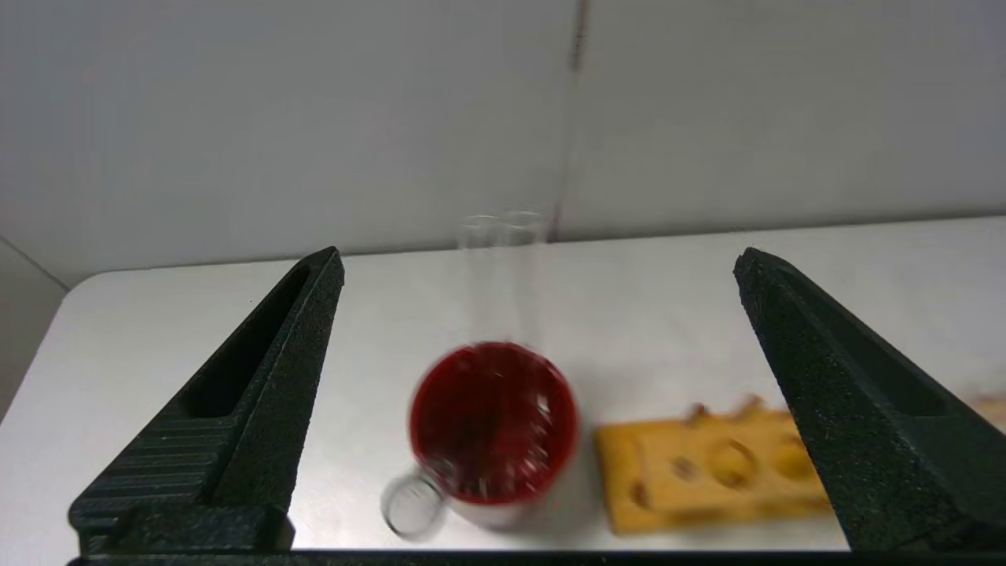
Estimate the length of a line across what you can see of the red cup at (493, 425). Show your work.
Real size ~ 8.1 cm
Opposite edges: (438, 361), (548, 489)
Size in pixels = sqrt((548 - 438)**2 + (489 - 361)**2) = 169 px
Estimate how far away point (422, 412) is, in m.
0.254
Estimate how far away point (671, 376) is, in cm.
35.1
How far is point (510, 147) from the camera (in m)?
0.341
